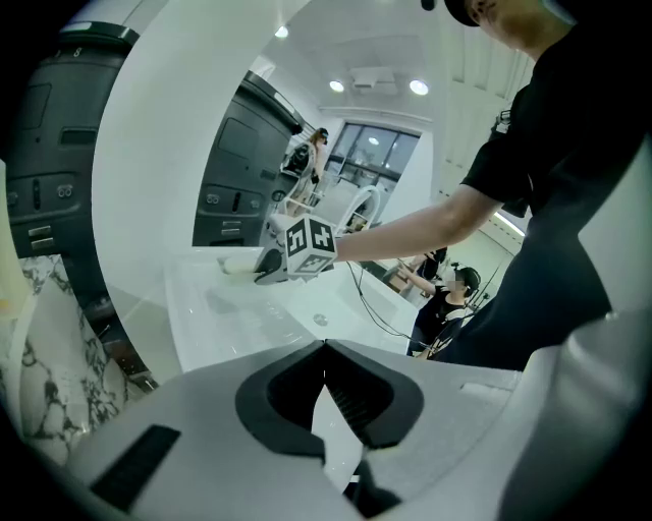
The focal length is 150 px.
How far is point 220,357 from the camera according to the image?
0.16 meters

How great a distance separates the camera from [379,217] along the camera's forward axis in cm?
482.2

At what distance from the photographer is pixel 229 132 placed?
0.40 m

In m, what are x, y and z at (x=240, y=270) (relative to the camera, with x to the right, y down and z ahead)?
(-0.185, 0.020, 0.314)

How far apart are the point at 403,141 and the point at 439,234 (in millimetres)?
5826

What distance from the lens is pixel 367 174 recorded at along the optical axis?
4930mm

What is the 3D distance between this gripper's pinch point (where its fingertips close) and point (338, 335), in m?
0.46

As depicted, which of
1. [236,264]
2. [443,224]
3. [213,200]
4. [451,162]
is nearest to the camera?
[443,224]

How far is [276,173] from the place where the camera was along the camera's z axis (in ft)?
2.35

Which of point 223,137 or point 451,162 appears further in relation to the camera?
point 451,162

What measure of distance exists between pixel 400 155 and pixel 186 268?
19.288 ft

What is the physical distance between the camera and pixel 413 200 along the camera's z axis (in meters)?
4.10

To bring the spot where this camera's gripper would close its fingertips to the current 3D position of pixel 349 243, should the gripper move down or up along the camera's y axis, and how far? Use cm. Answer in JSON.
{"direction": "up", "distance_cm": 8.6}

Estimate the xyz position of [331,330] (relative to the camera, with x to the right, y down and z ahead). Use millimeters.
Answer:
(24, 249, 524)

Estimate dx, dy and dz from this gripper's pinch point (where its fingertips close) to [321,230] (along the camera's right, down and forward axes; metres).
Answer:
(-0.014, -0.104, 0.138)

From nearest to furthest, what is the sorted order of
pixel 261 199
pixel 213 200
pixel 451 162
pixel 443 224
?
pixel 443 224
pixel 213 200
pixel 261 199
pixel 451 162

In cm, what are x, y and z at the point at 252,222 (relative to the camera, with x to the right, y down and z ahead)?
(-38.2, -20.4, 74.9)

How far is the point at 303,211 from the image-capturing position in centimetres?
139.9

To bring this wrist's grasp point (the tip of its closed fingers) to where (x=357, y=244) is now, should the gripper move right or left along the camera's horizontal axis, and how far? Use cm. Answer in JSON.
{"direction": "right", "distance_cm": 5.1}

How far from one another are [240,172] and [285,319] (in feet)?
1.97

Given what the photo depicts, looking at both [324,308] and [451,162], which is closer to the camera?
[324,308]

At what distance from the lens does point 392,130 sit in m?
4.00

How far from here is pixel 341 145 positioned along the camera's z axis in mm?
5071

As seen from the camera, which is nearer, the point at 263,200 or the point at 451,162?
the point at 263,200

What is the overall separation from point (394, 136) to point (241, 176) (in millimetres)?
5792

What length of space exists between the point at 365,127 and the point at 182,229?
660.0 centimetres

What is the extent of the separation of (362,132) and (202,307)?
6652 millimetres
